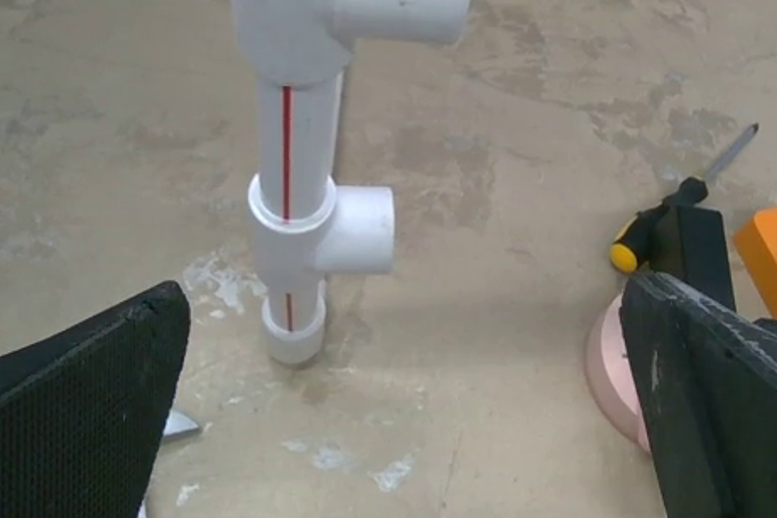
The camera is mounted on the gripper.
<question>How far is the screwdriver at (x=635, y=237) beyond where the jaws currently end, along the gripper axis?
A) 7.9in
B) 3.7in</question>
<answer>A</answer>
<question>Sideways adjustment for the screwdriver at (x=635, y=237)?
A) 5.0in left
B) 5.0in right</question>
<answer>B</answer>
